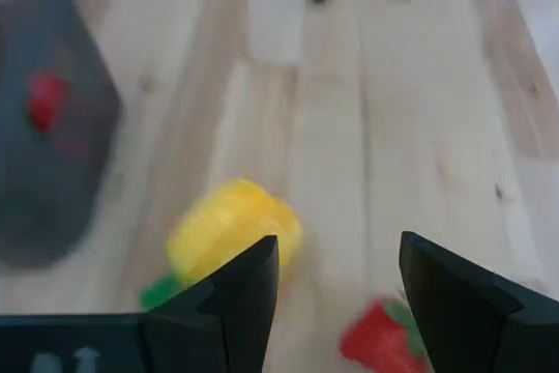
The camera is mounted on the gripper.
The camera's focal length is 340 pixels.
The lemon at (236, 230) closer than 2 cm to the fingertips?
No.
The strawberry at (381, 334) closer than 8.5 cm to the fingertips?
Yes.
